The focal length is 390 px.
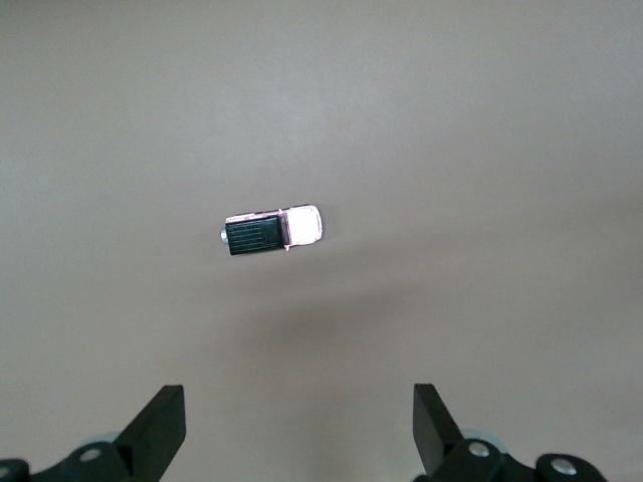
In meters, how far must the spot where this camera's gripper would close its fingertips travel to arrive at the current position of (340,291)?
0.394

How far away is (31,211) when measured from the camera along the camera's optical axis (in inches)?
20.72

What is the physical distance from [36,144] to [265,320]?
1.269ft

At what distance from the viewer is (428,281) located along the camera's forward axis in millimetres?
556

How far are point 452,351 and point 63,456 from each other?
0.613 m

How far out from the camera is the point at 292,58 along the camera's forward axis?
19.64 inches

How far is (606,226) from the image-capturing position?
1.794 feet

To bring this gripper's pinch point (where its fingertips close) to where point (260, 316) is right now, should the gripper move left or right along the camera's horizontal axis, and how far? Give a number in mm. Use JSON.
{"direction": "left", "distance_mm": 82}

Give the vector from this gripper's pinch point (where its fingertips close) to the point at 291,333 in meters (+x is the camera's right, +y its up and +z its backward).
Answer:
(-0.037, -0.066, -0.402)

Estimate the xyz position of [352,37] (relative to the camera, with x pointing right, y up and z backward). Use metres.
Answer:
(0.035, 0.266, -0.495)

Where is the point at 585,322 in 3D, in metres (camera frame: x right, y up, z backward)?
(0.386, -0.115, -0.572)

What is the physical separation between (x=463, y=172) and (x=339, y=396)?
0.372m

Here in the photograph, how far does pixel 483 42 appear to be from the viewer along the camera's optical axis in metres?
0.500

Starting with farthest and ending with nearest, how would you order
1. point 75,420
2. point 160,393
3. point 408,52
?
point 75,420 → point 408,52 → point 160,393

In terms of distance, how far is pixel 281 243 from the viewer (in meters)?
0.500

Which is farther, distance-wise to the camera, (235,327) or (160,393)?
(235,327)

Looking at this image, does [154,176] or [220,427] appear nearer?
[154,176]

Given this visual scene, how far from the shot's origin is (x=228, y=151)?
20.41 inches

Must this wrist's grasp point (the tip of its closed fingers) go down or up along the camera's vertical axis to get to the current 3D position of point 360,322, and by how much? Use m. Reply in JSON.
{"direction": "down", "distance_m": 0.050}

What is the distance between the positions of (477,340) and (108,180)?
0.569m

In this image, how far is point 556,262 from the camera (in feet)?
1.820

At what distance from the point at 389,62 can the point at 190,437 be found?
612 mm

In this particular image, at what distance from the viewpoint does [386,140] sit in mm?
520

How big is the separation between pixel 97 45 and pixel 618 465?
3.201 feet

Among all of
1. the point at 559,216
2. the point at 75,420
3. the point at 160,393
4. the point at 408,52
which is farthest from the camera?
the point at 75,420

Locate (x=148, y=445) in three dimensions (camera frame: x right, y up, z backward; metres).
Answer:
(-0.055, -0.062, -0.121)
